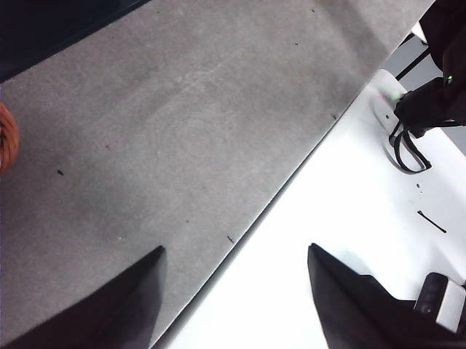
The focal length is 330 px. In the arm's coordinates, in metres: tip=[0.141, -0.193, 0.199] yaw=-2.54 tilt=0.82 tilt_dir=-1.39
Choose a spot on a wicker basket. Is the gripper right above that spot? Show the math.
Wicker basket: at (9, 129)
Spot straight below the gripper: (155, 282)
Error right in the picture ~ -0.110 m
Error up in the picture ~ 0.087 m
Picture right, in the arm's axes = (cos(yaw), sin(yaw)) = (cos(-2.54), sin(-2.54)) = (-0.824, -0.566)
Picture up, in the arm's axes = (-sin(yaw), cos(yaw)) = (0.566, -0.824)
Move = error right * picture right + error up * picture up = -0.110 * (-0.824, -0.566) + 0.087 * (0.566, -0.824) = (0.140, -0.009) m
New position = tip + move = (0.141, -0.193) + (0.140, -0.009) = (0.281, -0.202) m
Length of the move = sqrt(0.140**2 + (-0.009)**2) = 0.140 m
Lined up (within 0.02 m)? 0.140 >= 0.02, so no
